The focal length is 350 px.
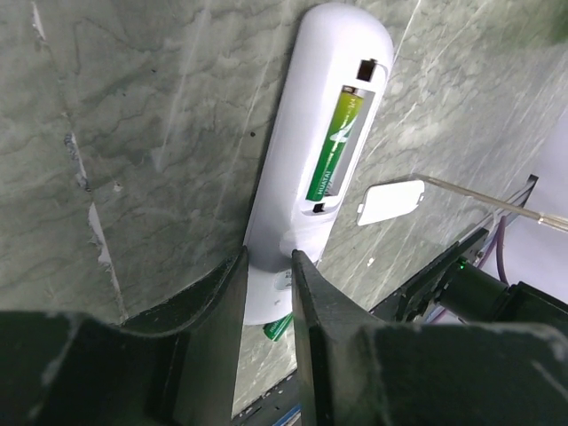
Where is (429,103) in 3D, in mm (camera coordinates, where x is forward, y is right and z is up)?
(210, 90, 68)

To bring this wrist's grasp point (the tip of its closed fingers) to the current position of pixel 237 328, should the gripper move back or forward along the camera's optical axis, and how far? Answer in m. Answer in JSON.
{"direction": "back", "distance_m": 0.028}

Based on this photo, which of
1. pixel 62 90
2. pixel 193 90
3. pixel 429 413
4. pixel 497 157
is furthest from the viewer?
pixel 497 157

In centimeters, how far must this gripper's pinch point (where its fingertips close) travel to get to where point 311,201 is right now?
3.0

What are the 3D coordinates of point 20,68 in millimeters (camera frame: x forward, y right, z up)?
(77, -59, 33)

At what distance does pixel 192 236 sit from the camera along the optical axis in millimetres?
135

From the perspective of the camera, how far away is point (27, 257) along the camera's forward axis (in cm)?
9.8

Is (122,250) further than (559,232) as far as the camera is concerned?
No

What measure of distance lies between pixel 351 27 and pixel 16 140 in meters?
0.10

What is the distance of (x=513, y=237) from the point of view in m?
0.64

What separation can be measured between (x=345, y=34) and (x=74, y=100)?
0.274 feet

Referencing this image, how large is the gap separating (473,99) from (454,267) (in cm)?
22.5

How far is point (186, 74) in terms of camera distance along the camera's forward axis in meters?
0.10

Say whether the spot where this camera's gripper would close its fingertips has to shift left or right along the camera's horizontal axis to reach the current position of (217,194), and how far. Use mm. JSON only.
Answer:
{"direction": "left", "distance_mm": 19}

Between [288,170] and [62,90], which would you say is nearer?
[62,90]

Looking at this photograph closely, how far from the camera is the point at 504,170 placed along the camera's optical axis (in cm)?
41.1

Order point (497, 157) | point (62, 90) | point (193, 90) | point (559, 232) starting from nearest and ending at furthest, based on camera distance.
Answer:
point (62, 90) < point (193, 90) < point (497, 157) < point (559, 232)

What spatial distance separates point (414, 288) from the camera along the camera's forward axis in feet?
1.20

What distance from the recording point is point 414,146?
0.736 feet

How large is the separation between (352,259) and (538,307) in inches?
9.15

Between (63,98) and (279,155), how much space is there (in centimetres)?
7.1

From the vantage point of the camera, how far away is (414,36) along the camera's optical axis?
16.9 centimetres

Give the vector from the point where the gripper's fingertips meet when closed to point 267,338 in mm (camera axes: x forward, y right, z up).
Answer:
(66, -4, -59)

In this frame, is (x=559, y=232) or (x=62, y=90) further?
(x=559, y=232)

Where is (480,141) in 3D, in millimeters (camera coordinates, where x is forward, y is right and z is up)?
(304, 174, 65)

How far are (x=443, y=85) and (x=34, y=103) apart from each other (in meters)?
0.21

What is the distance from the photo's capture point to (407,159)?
226 millimetres
